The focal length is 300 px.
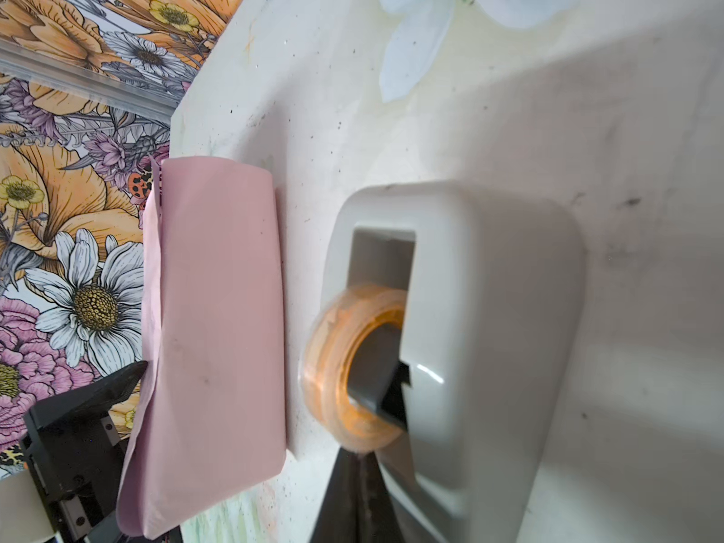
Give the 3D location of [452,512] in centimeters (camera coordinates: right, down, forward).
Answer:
(2.2, 5.6, 7.3)

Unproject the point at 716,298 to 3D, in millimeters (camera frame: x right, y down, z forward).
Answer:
(76, 5, 66)

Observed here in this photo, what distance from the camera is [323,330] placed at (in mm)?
77

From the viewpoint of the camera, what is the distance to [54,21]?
0.482 metres

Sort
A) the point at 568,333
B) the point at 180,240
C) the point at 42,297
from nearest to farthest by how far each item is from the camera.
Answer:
the point at 568,333
the point at 180,240
the point at 42,297

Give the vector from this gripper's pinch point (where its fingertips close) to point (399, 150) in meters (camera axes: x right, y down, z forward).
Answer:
(0.020, -0.106, 0.049)

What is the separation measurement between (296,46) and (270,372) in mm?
216

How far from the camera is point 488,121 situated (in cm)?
10.9

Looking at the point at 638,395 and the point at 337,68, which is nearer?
the point at 638,395

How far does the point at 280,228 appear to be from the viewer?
23.3cm

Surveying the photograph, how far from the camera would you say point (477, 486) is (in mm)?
71

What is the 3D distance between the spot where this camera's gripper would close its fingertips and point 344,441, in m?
0.019

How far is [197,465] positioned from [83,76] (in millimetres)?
816

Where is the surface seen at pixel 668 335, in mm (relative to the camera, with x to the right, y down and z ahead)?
(71, 14, 71)

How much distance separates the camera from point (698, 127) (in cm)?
7.1

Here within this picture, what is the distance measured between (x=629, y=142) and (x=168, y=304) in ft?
0.679

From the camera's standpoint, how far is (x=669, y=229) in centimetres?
7.3

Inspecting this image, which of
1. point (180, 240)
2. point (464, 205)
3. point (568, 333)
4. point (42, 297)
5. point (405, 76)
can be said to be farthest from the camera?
point (42, 297)

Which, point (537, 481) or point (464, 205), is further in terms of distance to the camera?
point (537, 481)

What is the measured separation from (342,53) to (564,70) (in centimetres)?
12.8

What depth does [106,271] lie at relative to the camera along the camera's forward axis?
0.700 meters

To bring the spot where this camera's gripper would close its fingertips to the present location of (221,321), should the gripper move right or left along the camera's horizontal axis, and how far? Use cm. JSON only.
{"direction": "left", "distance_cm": 8.5}

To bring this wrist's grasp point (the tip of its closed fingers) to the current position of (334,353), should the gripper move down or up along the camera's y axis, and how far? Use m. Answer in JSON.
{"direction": "up", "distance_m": 0.036}

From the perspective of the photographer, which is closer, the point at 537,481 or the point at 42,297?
the point at 537,481

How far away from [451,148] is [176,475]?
0.207 meters

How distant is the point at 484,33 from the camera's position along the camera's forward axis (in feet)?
0.367

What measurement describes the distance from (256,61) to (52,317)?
0.740m
